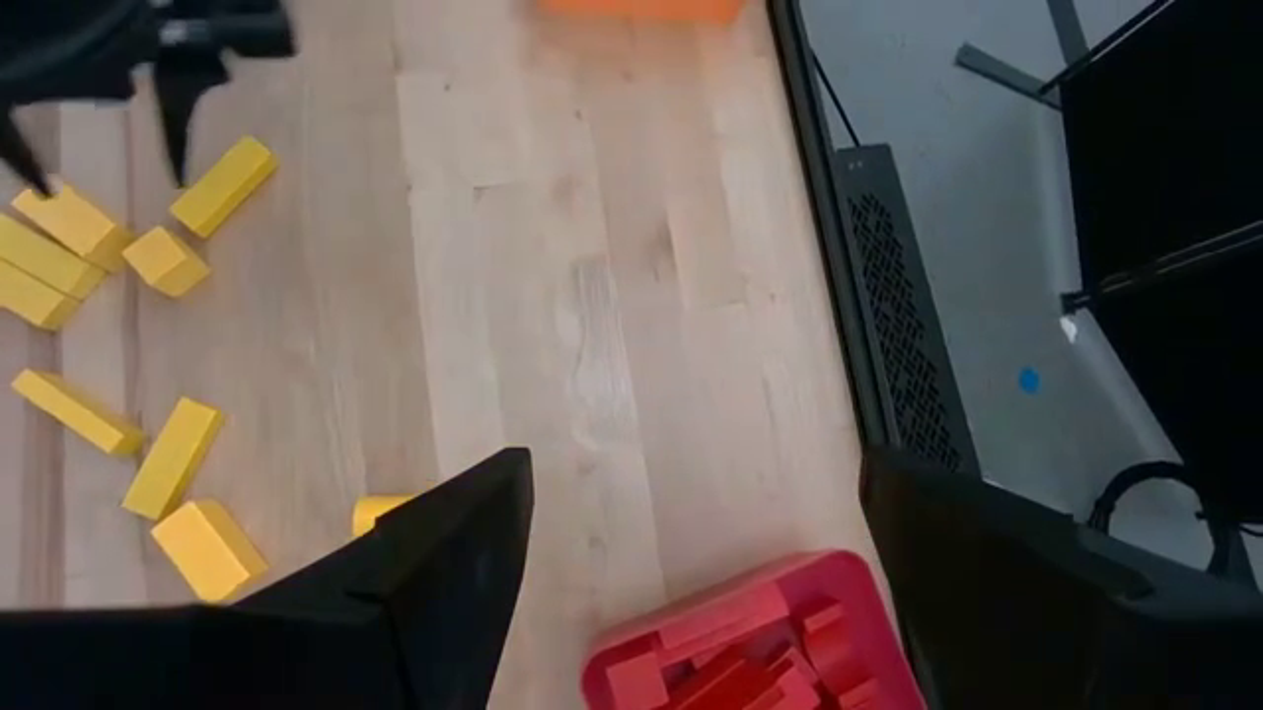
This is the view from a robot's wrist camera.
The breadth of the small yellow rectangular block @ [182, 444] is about 1.2 inches.
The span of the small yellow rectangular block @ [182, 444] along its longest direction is 3.0 inches.
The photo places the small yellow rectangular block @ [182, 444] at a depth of 15.9 inches.
